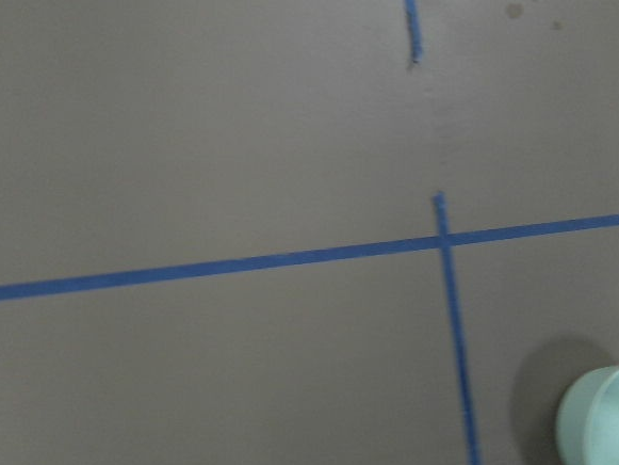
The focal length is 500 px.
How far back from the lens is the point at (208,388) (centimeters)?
Approx. 34.4 cm.
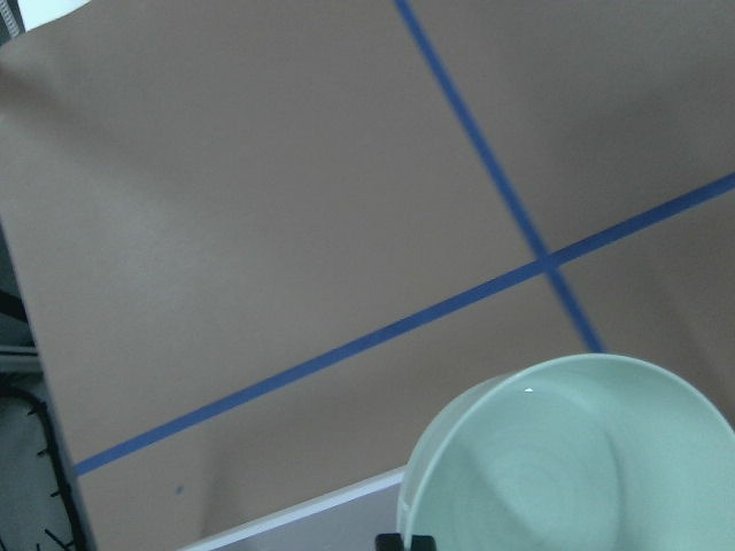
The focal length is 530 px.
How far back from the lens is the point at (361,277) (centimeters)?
Approx. 39.6 cm.
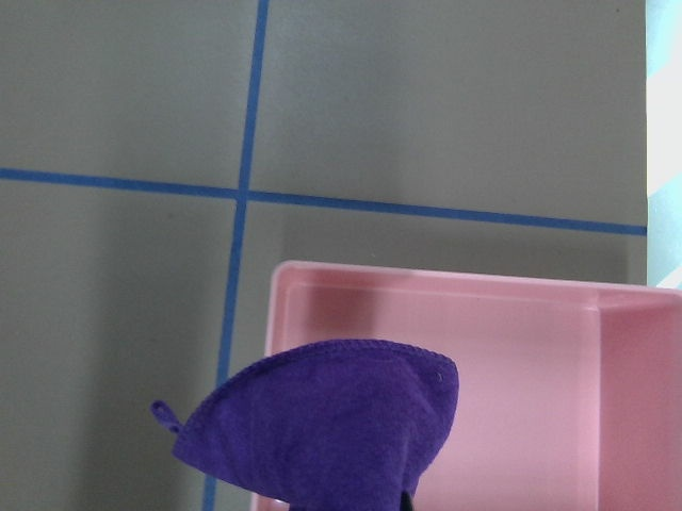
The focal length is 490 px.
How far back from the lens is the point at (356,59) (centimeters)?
Approx. 48.8 cm.
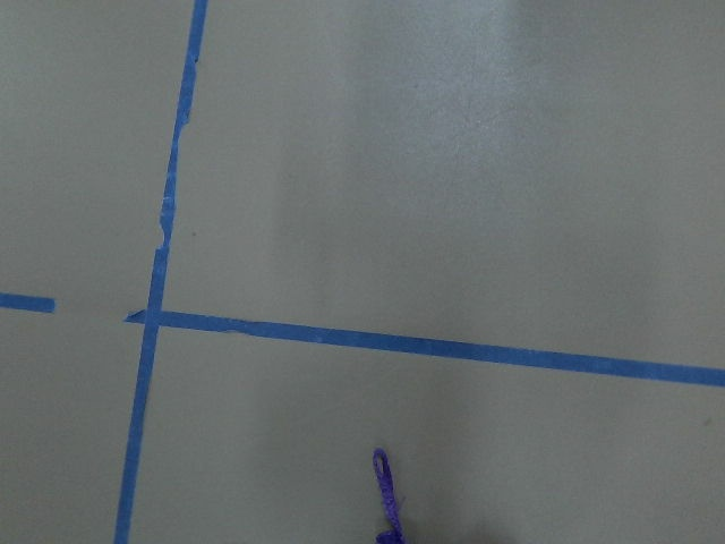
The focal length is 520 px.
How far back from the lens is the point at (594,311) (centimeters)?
Approx. 30.8 cm.
